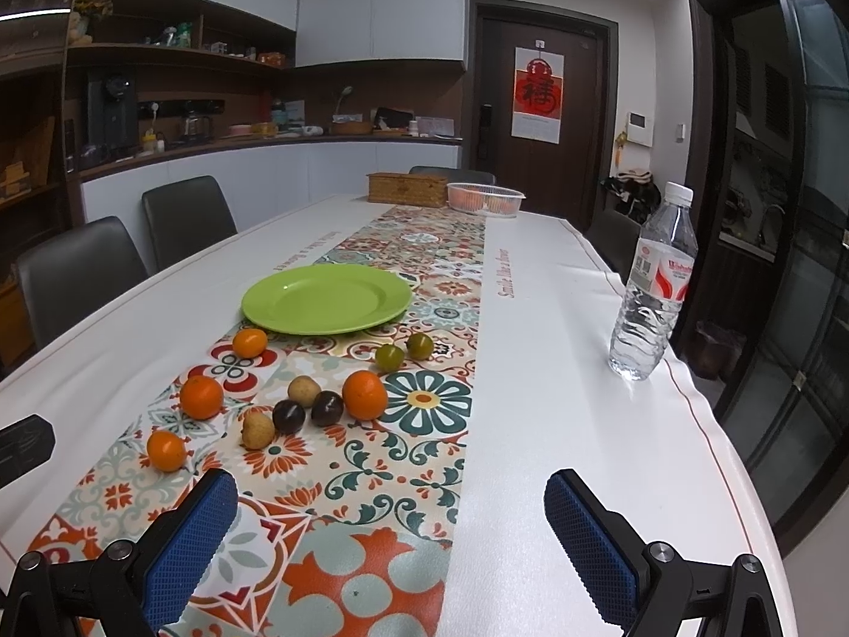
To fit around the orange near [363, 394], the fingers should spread 3.4 cm.
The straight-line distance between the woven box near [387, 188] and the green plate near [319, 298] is 82.9 cm.
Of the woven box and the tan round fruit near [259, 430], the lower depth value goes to the tan round fruit.
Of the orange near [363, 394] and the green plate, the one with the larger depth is the green plate.
